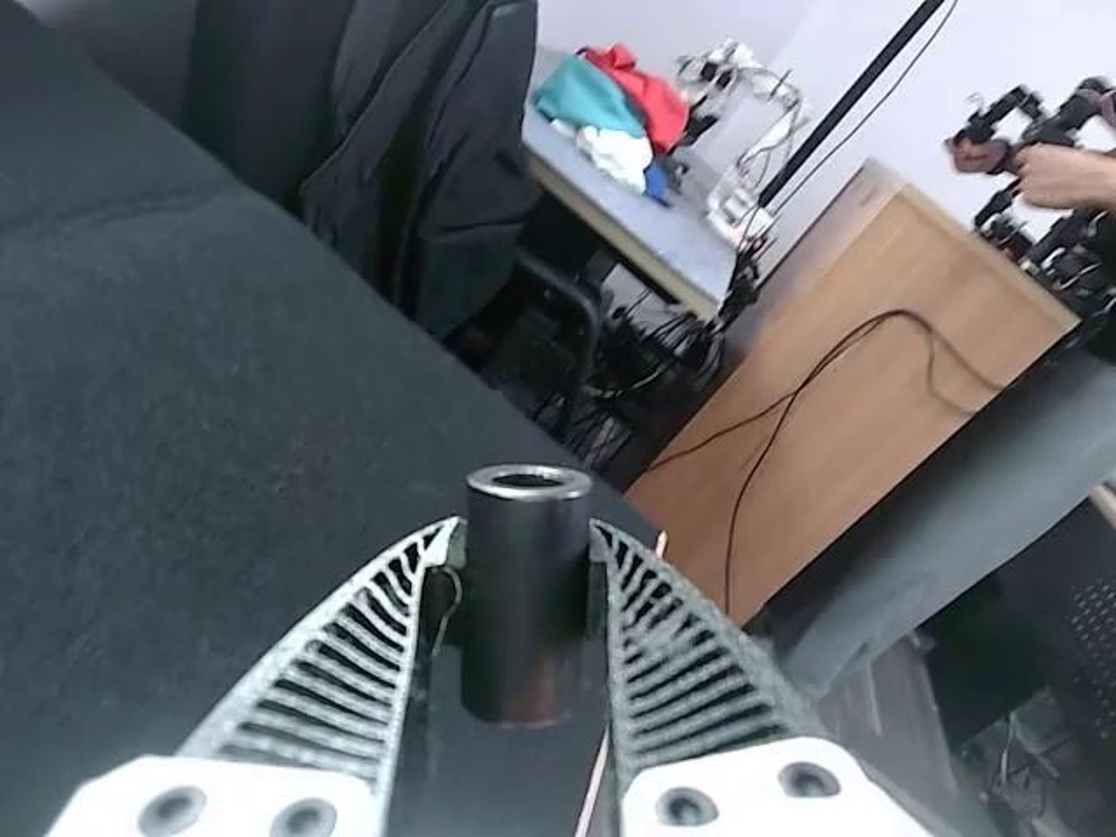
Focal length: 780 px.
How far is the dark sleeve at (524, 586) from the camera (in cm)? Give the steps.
Physical span ≈ 4.1 cm
Edge pixels: (519, 725), (529, 465)
Apparent span = sqrt((529 - 519)^2 + (725 - 465)^2) = 260 px
Depth = focal length * physical span / apparent span = 780 * 4.1 / 260 = 12.3 cm
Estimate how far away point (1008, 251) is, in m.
1.11
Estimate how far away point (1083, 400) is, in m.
1.00
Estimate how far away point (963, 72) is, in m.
1.35
